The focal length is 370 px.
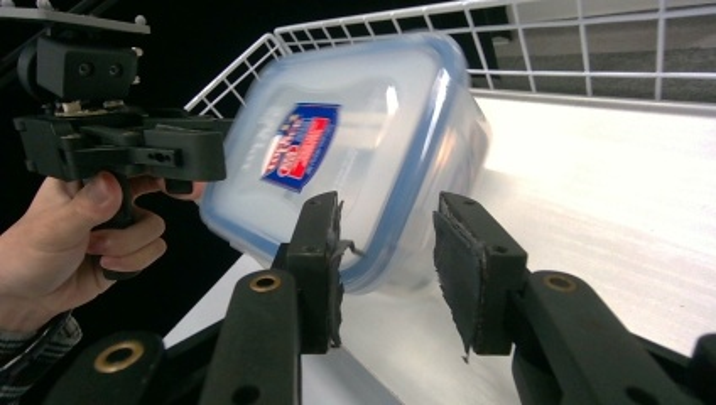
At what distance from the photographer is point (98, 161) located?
191mm

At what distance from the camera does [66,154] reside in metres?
0.19

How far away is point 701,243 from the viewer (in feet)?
0.91

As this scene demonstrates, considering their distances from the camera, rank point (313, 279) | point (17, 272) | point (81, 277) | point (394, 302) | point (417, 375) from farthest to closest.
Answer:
point (394, 302) > point (417, 375) > point (81, 277) > point (17, 272) > point (313, 279)

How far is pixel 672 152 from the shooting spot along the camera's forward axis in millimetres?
332

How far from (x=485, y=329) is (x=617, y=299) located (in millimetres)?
263

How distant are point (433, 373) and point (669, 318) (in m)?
0.17

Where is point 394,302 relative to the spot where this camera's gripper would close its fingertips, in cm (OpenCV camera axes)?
(2.9, 9.1, 25.2)

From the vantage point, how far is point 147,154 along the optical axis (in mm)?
191

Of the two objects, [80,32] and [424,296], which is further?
[424,296]

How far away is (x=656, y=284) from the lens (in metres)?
0.27

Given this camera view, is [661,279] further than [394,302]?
No

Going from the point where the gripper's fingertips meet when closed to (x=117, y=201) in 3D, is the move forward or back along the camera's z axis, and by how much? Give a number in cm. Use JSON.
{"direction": "forward", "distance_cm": 10.7}

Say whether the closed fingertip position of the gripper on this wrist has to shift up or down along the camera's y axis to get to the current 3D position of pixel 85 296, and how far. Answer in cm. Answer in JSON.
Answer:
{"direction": "down", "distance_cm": 5.9}

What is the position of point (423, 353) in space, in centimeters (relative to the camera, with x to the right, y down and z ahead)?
(5.8, 13.1, 31.9)

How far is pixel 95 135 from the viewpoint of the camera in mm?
201

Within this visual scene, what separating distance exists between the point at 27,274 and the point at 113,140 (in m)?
0.11

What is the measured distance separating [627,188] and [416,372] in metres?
0.25

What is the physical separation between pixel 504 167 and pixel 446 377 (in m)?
0.23

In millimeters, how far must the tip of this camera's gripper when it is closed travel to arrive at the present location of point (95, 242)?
223

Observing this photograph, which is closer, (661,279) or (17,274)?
(17,274)

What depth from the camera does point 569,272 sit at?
1.008 ft

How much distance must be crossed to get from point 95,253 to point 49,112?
9.4 cm

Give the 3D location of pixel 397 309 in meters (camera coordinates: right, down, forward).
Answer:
(0.040, 0.104, 0.358)

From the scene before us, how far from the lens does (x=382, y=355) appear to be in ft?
1.10

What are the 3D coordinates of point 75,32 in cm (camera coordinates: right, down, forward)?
(-17.1, -10.4, 22.1)

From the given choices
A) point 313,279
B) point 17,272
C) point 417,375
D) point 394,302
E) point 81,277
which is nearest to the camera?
point 313,279
